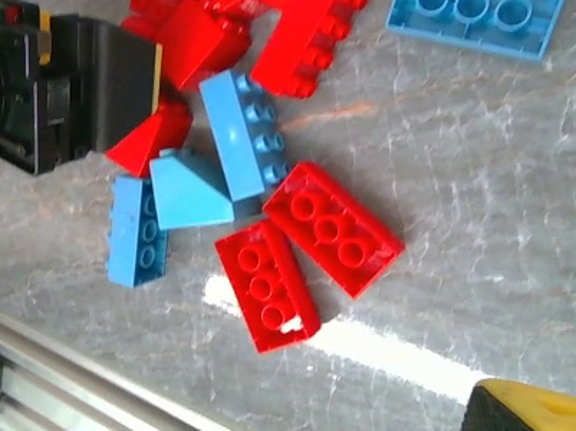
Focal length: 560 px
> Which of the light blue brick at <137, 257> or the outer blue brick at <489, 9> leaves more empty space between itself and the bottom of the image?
The outer blue brick.
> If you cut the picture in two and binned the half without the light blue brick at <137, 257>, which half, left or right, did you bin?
Right.
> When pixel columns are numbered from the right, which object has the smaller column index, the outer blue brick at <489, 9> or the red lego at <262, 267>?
The outer blue brick.
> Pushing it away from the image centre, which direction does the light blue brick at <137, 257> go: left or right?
Left.
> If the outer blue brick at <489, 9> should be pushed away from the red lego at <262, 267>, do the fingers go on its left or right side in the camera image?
Left.
